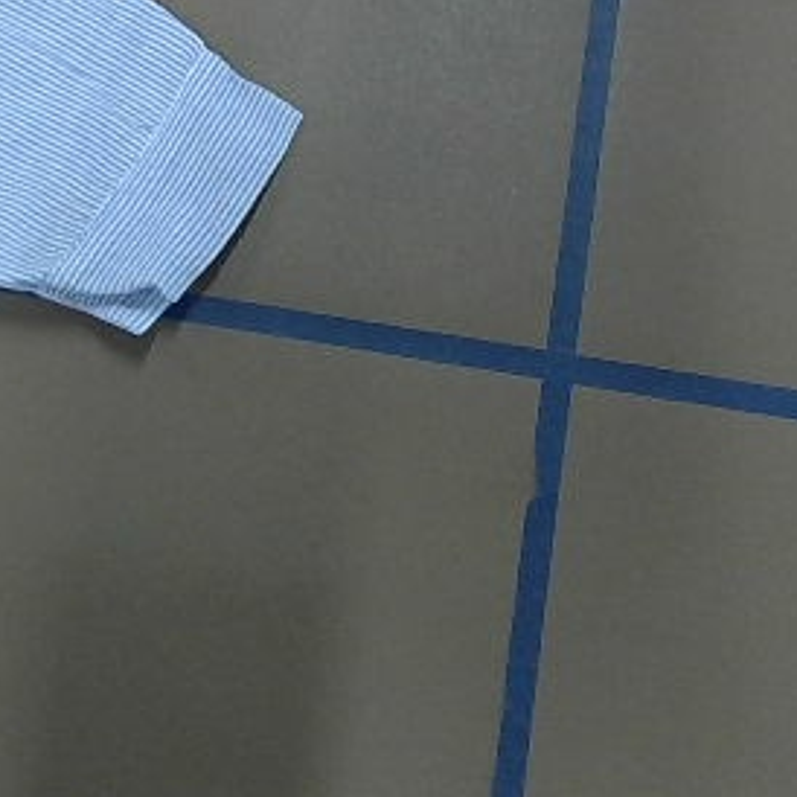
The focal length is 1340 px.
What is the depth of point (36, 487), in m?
0.450
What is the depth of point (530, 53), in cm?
48.7
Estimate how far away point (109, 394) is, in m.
0.458
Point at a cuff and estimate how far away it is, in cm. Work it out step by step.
Position in the image: (190, 190)
Edge pixels: (93, 316), (259, 88)
Size in the image = √((259 − 93)² + (316 − 88)²) = 282 px
True size ≈ 10.2 cm
Distance = focal length × true size ÷ size in the image = 1340 × 10.2 ÷ 282 = 48.5 cm
